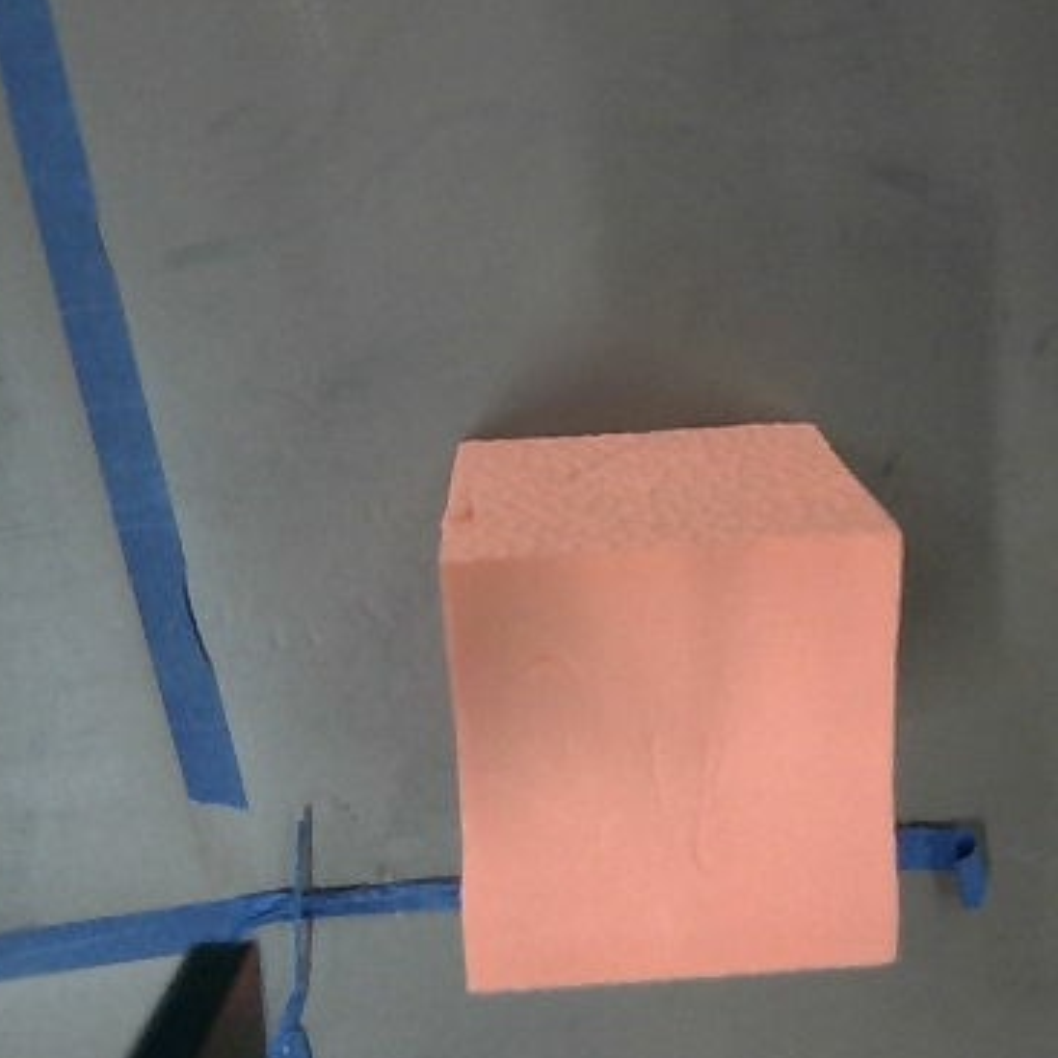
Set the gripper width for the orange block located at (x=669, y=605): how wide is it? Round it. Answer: About 6cm
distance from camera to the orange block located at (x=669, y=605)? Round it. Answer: About 17cm
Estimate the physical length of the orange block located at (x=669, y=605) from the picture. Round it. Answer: About 8cm
